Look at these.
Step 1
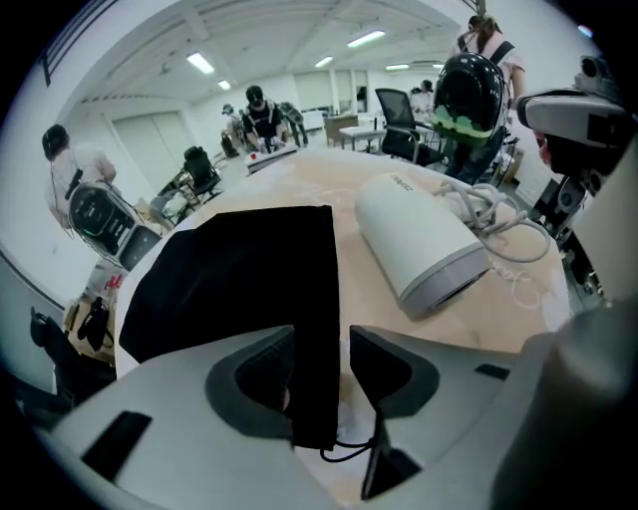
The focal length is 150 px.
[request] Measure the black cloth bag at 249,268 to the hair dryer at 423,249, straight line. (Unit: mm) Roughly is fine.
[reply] approx. 160 mm
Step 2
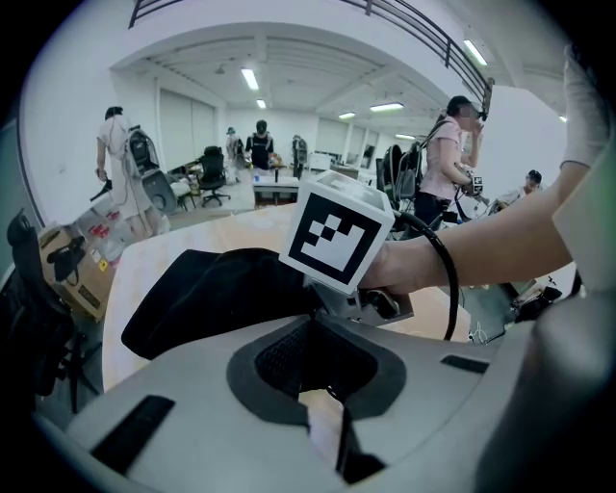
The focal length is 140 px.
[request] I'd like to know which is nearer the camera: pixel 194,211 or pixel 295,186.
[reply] pixel 295,186
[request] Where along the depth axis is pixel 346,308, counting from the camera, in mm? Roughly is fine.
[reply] approx. 119 mm
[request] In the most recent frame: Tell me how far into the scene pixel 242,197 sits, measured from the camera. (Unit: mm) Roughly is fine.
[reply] approx. 3102 mm
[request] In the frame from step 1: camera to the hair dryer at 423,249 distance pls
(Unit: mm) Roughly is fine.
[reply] approx. 83 mm
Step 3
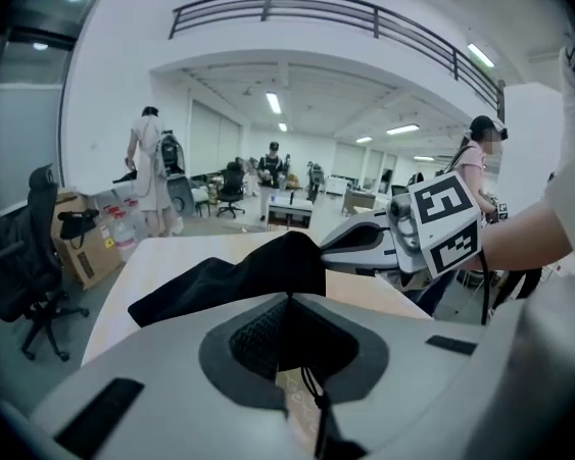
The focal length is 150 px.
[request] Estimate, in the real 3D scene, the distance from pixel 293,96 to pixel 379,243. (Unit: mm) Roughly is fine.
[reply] approx. 4078 mm
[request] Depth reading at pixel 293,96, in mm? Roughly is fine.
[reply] approx. 2826 mm
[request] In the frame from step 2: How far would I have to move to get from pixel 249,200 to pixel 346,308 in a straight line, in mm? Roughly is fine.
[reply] approx. 3396 mm
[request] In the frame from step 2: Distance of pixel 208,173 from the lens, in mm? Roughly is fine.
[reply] approx. 2528 mm
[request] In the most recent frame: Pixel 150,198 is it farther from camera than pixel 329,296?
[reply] yes
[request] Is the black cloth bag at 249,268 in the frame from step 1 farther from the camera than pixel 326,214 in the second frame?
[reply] yes
